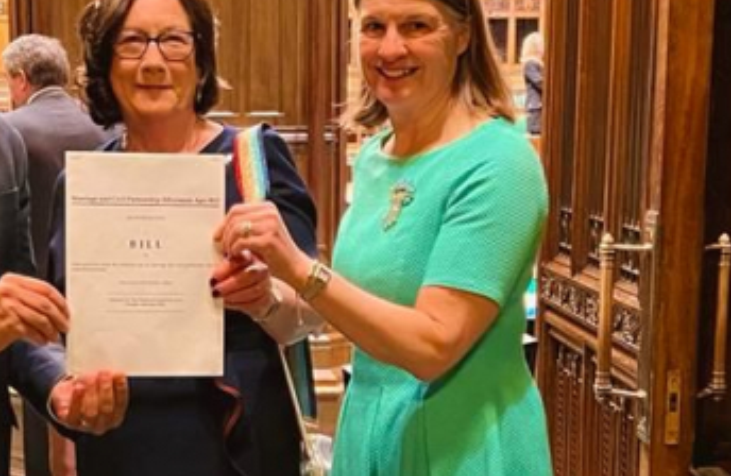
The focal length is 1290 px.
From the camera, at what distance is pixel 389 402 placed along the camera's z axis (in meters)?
1.90

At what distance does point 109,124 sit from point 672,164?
1027mm

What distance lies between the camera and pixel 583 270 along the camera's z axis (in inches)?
129

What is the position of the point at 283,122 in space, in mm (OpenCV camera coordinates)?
(-352, -490, 5531)

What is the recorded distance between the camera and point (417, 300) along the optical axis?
1.81m

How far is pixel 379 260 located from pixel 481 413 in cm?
26

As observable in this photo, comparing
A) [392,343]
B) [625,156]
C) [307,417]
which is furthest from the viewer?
[625,156]

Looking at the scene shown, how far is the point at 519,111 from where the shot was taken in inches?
76.6

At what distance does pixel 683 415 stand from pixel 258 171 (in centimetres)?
99

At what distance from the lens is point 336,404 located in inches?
220

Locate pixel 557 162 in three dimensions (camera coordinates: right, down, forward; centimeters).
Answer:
(49, -19, 347)

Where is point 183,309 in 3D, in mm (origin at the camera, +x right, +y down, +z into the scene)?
(-245, 96, 1731)

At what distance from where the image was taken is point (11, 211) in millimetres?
1875

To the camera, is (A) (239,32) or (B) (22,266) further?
(A) (239,32)

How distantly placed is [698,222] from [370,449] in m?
0.87

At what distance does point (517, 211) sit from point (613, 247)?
832 millimetres

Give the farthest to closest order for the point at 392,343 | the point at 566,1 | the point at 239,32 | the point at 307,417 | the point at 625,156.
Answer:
1. the point at 239,32
2. the point at 566,1
3. the point at 625,156
4. the point at 307,417
5. the point at 392,343

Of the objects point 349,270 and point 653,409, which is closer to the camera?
point 349,270

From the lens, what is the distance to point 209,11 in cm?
202

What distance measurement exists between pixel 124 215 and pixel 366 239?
0.40 m

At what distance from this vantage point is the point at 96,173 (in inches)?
65.5

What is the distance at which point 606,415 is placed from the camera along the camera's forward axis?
10.2 ft

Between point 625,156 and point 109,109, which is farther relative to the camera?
point 625,156
